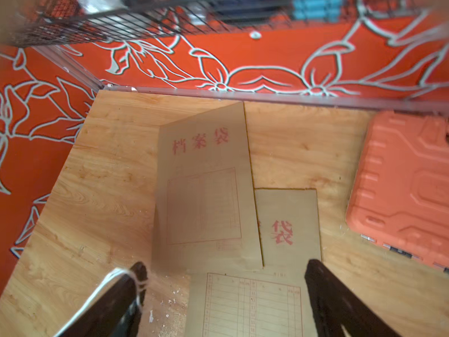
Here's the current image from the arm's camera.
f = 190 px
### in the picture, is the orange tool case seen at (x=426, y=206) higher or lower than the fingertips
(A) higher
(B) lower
A

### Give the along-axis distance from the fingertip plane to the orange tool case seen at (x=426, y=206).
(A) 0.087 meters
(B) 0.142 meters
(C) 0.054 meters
B

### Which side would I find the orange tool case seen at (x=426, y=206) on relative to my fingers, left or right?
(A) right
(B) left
A

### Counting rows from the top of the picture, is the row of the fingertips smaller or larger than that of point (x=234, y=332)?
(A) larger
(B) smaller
B

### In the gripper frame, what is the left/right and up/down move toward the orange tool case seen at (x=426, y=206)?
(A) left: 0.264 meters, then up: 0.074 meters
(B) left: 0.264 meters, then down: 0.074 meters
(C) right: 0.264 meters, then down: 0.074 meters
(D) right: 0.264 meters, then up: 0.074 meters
C

